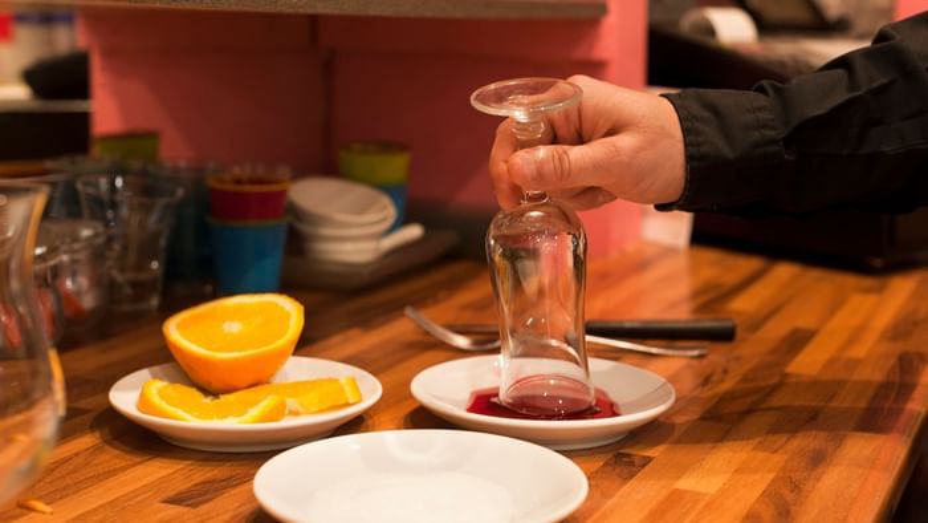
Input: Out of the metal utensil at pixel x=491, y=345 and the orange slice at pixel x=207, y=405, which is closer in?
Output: the orange slice
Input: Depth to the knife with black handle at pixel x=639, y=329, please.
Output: 125 centimetres
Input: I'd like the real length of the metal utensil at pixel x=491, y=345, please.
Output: 20 centimetres
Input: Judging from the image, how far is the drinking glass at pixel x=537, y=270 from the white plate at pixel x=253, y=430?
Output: 19 centimetres
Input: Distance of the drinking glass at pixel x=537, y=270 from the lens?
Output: 106 centimetres
